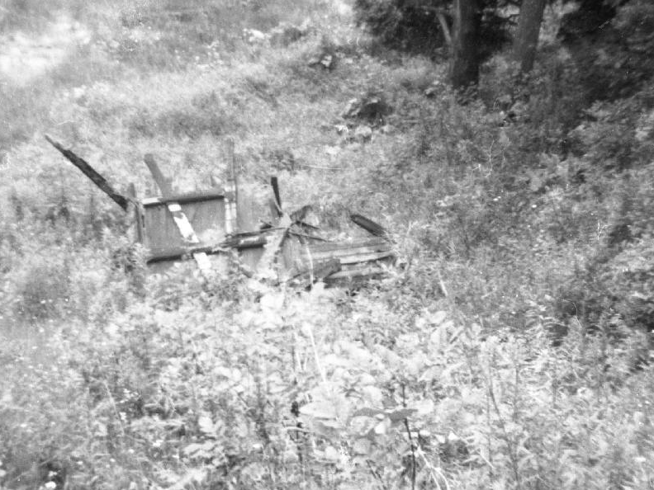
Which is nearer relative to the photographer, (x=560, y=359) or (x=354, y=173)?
(x=560, y=359)

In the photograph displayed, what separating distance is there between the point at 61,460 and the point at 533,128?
9.45m

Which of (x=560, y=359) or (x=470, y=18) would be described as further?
(x=470, y=18)

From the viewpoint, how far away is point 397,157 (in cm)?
1276

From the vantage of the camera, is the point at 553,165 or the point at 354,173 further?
the point at 354,173

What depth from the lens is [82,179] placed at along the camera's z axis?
524 inches

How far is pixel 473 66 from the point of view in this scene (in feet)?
51.5

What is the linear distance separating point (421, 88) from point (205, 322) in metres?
11.7

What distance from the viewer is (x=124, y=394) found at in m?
5.24

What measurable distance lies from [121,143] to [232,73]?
4.66 meters

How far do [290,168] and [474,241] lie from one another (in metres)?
5.67

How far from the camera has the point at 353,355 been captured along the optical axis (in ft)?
15.5

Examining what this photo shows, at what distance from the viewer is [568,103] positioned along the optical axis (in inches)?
485

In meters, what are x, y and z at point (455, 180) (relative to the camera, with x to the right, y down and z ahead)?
(1.80, -0.91, 11.24)

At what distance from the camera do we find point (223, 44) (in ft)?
71.7

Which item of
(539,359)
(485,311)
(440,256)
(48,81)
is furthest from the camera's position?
(48,81)

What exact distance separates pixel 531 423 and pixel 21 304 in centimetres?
663

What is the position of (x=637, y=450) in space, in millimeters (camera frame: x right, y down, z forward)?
(1417, 938, 3665)

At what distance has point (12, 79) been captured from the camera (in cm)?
1968

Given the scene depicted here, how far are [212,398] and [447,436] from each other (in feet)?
5.05

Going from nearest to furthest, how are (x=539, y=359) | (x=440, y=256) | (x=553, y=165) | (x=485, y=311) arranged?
(x=539, y=359) → (x=485, y=311) → (x=440, y=256) → (x=553, y=165)

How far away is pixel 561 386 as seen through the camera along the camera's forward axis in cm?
486

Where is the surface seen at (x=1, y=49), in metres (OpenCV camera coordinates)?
(-8.46, -5.10, 20.93)
